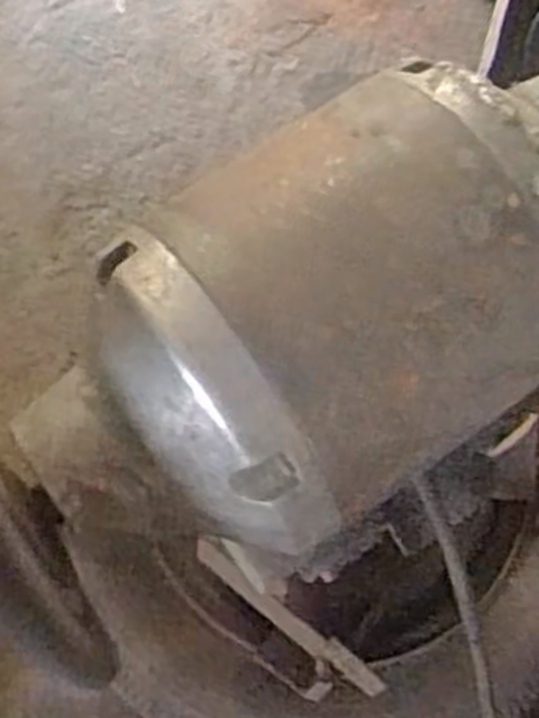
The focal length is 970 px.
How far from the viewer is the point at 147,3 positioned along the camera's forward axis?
1132mm

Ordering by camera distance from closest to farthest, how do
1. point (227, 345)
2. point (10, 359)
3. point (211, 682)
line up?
1. point (227, 345)
2. point (211, 682)
3. point (10, 359)

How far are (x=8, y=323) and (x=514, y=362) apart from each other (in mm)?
733

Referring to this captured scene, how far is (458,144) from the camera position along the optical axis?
0.374 metres

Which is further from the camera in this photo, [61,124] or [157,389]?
[61,124]

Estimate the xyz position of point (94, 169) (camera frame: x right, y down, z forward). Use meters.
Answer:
(-0.191, -0.208, 1.060)

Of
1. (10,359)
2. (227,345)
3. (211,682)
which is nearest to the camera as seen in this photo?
(227,345)

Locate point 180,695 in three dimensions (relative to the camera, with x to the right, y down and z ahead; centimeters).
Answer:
(-7.1, 27.0, 78.6)

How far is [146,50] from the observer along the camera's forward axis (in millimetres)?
1112

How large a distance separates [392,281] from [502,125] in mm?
79

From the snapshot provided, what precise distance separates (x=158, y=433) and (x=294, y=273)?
0.079 m

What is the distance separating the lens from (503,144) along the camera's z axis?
37.6 centimetres

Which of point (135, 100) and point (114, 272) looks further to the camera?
point (135, 100)

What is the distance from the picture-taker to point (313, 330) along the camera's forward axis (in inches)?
13.90

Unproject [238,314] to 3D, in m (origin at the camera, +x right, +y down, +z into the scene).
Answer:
(-0.011, -0.016, 0.352)

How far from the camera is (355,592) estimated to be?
0.769 m

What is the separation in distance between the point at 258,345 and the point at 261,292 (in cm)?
2.0

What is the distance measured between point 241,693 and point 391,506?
0.311 metres

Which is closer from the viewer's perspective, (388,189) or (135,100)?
(388,189)

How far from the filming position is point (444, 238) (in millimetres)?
365

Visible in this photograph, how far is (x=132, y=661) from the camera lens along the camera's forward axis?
2.617ft

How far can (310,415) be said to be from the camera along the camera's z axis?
358 millimetres

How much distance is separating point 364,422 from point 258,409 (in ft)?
0.138
